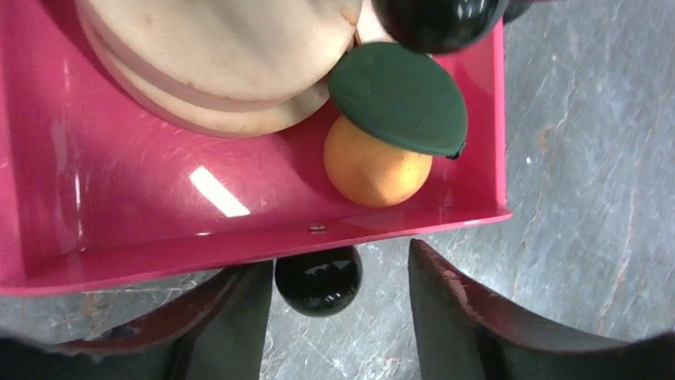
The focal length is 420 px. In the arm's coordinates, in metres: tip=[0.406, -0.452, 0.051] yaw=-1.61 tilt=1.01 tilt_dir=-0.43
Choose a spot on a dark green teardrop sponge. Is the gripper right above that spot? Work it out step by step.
Dark green teardrop sponge: pixel (393, 92)
Going straight down, the gripper lands at: (339, 249)
Offset right in the image ≈ 0.007 m
Offset up in the image ≈ 0.051 m
Image right, in the arm's axes = (cos(yaw), sin(yaw)) = (cos(-1.61), sin(-1.61)) = (-0.039, -0.999)
Image up, in the arm's axes = (-sin(yaw), cos(yaw)) = (0.999, -0.039)
Move = offset right * image right + offset up * image up = 0.007 * (-0.039, -0.999) + 0.051 * (0.999, -0.039) = (0.051, -0.009) m
Goal = tip + move = (0.406, -0.452) + (0.051, -0.009) = (0.457, -0.461) m
Length of the move = sqrt(0.051^2 + (-0.009)^2) = 0.052 m
Lined up (within 0.02 m)? 0.052 >= 0.02, so no
